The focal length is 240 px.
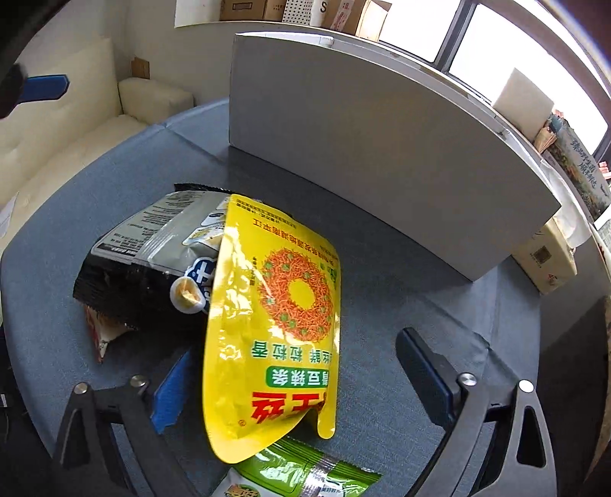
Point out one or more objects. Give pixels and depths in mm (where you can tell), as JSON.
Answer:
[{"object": "green packet", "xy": [306, 474]}, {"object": "yellow packet", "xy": [275, 325], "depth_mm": 97}]

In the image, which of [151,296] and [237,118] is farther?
[237,118]

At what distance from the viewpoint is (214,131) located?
0.742 ft

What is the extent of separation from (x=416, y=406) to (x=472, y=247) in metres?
0.135

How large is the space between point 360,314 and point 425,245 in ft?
0.317

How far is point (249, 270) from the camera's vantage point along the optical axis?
101 mm

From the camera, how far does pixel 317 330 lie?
110 mm

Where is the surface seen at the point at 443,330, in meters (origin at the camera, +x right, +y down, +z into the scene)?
(0.111, 0.051, 0.154)

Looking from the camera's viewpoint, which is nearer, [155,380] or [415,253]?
[155,380]

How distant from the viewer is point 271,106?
0.524ft

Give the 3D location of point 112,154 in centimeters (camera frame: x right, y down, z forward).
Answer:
(-22.0, -12.9, 18.5)

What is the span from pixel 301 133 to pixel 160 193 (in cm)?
12.9

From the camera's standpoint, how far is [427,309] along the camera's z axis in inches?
6.31

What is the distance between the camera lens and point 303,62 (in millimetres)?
119

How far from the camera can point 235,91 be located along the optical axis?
0.160 metres

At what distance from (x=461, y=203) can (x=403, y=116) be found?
7.6cm

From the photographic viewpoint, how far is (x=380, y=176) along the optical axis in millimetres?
165

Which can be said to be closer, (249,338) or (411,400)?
(249,338)
